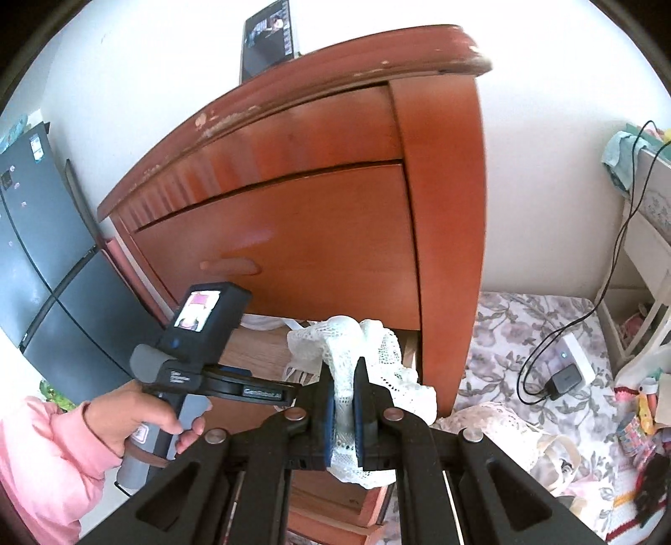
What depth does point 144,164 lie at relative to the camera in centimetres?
14.9

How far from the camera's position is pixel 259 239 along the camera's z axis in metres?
0.20

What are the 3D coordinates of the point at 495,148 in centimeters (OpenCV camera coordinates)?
(29.2, -27.4, 36.3)

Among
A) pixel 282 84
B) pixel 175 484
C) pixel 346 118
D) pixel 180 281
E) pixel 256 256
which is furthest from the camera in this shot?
pixel 180 281

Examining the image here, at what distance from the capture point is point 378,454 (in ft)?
0.21

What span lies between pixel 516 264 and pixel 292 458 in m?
0.63

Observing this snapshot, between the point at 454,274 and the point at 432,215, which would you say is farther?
the point at 454,274

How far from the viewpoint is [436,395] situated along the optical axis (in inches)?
11.49

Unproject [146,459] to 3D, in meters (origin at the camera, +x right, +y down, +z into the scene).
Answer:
(-0.150, 0.129, 0.126)

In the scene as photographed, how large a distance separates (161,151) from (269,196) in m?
0.10

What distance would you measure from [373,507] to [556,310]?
1.897ft

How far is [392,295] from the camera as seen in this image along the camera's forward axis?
0.657ft

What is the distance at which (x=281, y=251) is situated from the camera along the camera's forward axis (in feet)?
0.68

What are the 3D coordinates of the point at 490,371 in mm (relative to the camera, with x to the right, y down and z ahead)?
(284, 147, 413)

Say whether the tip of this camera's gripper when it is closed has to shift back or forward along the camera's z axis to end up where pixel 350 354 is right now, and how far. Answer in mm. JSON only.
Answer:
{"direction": "back", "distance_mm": 26}

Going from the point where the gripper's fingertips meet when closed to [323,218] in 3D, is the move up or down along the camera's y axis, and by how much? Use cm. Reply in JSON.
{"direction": "up", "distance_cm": 8.8}

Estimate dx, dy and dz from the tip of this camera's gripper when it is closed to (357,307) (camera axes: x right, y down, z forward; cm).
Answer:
(1.5, -2.5, 9.5)

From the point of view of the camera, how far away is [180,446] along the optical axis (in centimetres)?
15.2

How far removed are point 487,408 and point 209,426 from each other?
1.274ft

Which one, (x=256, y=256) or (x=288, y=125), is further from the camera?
(x=256, y=256)

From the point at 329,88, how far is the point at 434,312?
0.17m

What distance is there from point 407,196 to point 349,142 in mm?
46

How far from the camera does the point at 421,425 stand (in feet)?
0.24

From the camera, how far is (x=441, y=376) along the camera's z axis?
25.9cm

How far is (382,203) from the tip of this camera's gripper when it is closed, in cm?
9.6

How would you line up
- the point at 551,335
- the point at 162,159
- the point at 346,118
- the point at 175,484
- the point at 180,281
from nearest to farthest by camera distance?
the point at 175,484
the point at 346,118
the point at 162,159
the point at 180,281
the point at 551,335
